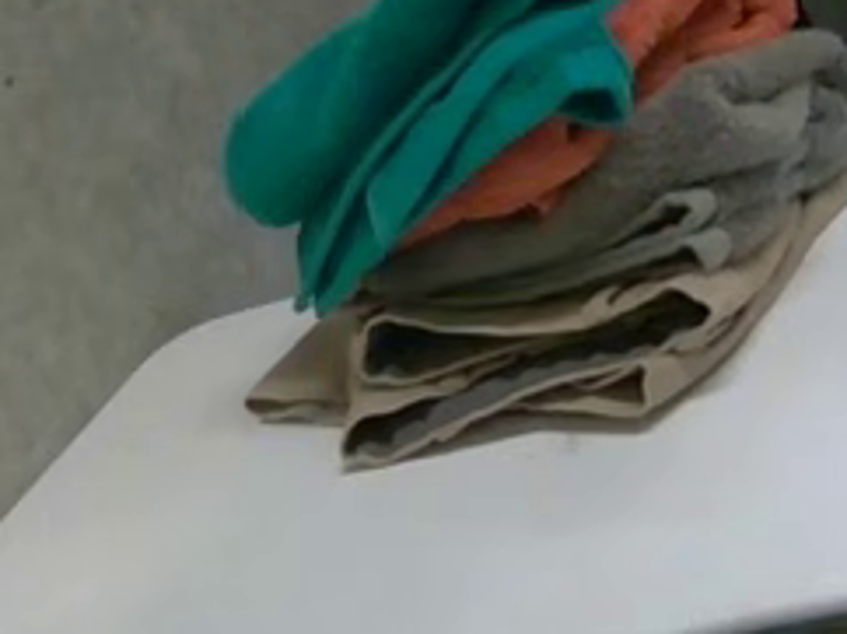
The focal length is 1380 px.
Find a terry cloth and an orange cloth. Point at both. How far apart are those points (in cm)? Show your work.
Terry cloth: at (617, 373), depth ≈ 54.9 cm
Orange cloth: at (719, 1), depth ≈ 59.6 cm
Offset across the image ≈ 16.5 cm
Depth offset = 59.6 - 54.9 = 4.7 cm
Total distance = √(offset across the image² + depth offset²) = √(16.5² + 4.7²) = 17.2 cm
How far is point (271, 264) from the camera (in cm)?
109.5
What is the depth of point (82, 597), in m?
0.667
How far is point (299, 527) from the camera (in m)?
0.614
